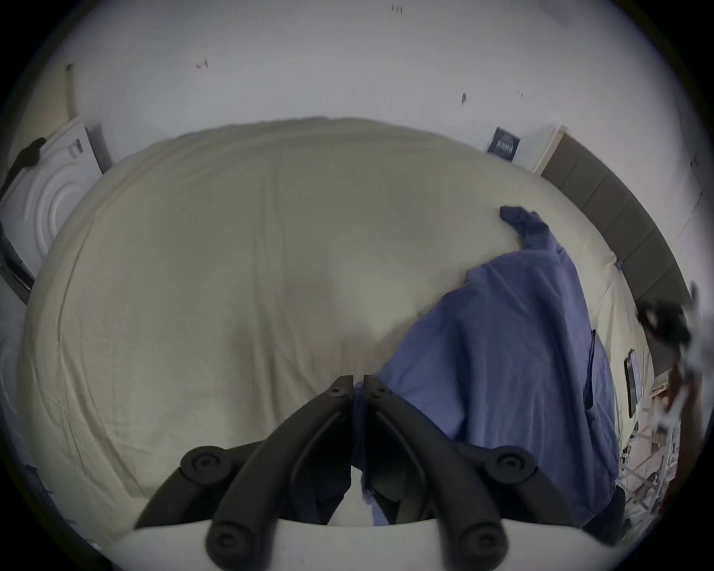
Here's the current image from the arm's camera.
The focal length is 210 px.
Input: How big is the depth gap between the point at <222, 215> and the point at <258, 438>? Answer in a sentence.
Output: It's 11.5 cm deeper.
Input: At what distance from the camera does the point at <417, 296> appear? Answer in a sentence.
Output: That's 21.5 cm.
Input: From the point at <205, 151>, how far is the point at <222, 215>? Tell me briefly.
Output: 31.4 cm
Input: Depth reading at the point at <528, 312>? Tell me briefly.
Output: Roughly 21.4 cm.
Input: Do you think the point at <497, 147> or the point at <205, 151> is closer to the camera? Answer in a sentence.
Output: I'd say the point at <205, 151>.
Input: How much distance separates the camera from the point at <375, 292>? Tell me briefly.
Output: 21.0 cm.
